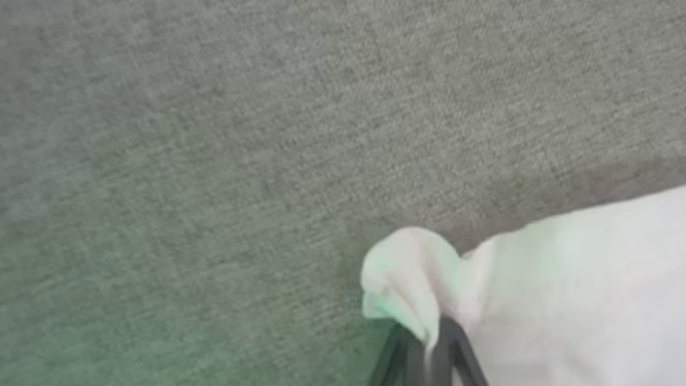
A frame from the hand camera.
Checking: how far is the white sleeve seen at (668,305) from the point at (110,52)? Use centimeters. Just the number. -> 11.6
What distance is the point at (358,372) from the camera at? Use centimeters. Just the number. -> 9.2
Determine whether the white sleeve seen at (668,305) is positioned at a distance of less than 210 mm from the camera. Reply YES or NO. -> YES.
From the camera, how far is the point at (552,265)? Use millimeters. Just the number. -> 91
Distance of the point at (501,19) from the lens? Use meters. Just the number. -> 0.109
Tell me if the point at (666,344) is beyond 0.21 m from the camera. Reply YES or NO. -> NO.
